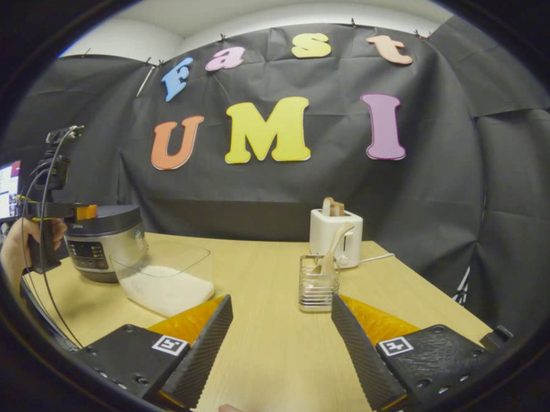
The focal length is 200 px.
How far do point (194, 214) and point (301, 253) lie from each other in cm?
52.7

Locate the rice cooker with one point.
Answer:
(104, 242)

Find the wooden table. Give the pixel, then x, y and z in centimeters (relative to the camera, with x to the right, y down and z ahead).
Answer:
[260,355], at (-2.3, 23.6, 21.2)

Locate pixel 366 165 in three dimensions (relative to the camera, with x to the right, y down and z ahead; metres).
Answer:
(0.325, -0.174, 0.672)

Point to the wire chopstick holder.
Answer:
(316, 289)

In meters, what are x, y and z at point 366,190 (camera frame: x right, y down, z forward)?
(0.338, -0.072, 0.702)

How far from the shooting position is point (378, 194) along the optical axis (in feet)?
2.29

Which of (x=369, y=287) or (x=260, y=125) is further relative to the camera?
(x=260, y=125)

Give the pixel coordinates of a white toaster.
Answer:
(335, 236)

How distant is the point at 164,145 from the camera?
0.91 metres

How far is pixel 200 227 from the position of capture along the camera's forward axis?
0.89 metres

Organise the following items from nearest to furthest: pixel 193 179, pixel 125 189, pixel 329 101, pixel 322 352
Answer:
pixel 322 352 → pixel 329 101 → pixel 193 179 → pixel 125 189

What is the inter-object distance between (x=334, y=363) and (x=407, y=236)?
0.67 m

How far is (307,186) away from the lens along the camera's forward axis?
0.74m

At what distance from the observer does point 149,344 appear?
0.183ft

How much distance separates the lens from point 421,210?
25.05 inches

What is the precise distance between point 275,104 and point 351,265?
29.14 inches

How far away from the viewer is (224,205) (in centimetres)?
83.7

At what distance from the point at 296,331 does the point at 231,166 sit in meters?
0.72

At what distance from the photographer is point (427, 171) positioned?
607 mm

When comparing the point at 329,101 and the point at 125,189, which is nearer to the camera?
the point at 329,101
